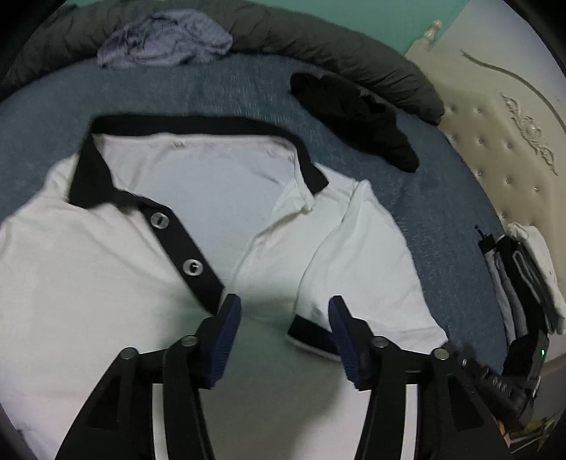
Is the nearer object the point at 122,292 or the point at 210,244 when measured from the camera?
the point at 122,292

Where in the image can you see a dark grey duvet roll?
(336, 49)

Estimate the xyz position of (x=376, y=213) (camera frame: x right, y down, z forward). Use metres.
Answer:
(0.106, -0.030, 0.231)

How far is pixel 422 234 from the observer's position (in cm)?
29.0

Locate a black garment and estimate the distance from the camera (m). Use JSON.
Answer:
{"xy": [353, 117], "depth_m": 0.294}

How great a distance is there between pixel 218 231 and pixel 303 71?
521 mm

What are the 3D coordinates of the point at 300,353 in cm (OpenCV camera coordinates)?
(1.3, 8.2, 14.3)

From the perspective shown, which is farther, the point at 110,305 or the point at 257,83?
the point at 257,83

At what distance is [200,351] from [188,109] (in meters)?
0.284

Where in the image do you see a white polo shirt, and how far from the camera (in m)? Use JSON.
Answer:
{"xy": [117, 283], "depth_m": 0.114}

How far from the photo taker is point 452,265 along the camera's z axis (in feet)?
0.966

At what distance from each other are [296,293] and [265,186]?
104 mm

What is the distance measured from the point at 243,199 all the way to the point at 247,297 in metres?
0.087

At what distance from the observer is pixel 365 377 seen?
6.4 cm

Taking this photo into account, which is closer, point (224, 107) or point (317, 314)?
point (317, 314)

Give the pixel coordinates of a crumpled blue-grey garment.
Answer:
[163, 42]

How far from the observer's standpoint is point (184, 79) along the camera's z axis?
0.267m

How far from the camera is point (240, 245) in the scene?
0.546ft

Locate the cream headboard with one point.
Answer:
(495,141)

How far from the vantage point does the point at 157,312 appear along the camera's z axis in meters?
0.119

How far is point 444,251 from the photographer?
29.9cm

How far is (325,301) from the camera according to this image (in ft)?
0.544
